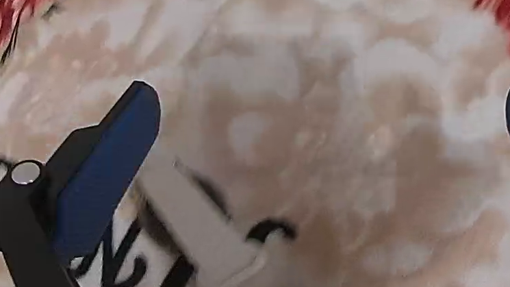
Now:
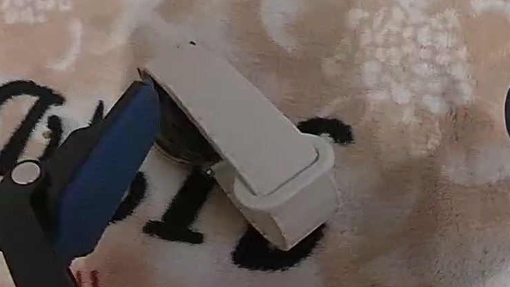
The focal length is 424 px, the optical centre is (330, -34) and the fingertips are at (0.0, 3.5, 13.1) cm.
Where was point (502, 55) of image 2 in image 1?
[428, 167]
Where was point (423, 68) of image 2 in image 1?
[357, 180]
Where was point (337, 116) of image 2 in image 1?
[287, 217]
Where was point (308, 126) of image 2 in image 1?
[262, 226]
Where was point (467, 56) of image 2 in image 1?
[396, 169]
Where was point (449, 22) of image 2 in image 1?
[383, 139]
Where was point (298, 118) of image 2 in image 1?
[257, 219]
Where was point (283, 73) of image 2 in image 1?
[246, 182]
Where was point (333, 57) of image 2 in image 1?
[286, 170]
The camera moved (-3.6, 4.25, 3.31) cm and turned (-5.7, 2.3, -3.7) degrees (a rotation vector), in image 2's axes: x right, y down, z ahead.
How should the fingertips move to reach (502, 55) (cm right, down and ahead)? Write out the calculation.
In image 1: (428, 167)
Lens distortion: noticeable, but triangulation still works here
Corrected for the turn = (428, 167) rotated by (5.7, -2.3, 3.7) degrees = (395, 121)
Shift in x = 395 − 502 = -107 px
Pixels from centre = 395 − 330 = 65 px
Depth = (focal length × move right − pixels from centre × move ahead) / shift = (424 × (-3.6) − 65 × 3.31) / (-107) = (-1526.4 − 215.15) / (-107) = -1741.55 / (-107) = 16.3 cm
Right of the camera ≈ 7.1 cm
Down from the camera ≈ 3.7 cm
From the fingertips = (right, down, depth) − fingertips = (7.1, 3.7, 16.3) − (0.0, 3.5, 13.1) = (7.1, 0.2, 3.2) cm
Is that point where the fingertips would close? no
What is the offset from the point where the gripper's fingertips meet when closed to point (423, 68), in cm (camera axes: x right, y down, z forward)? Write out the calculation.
In image 1: (357, 180)
Lens distortion: noticeable, but triangulation still works here
Corrected for the turn = (357, 180) rotated by (5.7, -2.3, 3.7) degrees = (327, 130)
Shift in x = 327 − 423 = -96 px
Pixels from centre = 327 − 330 = -3 px
Depth = (focal length × move right − pixels from centre × move ahead) / shift = (424 × (-3.6) − (-3) × 3.31) / (-96) = (-1526.4 − (-9.93)) / (-96) = -1516.47 / (-96) = 15.8 cm
Right of the camera ≈ 3.6 cm
Down from the camera ≈ 4.0 cm
From the fingertips = (right, down, depth) − fingertips = (3.6, 4.0, 15.8) − (0.0, 3.5, 13.1) = (3.6, 0.5, 2.7) cm
Is that point where the fingertips would close? no
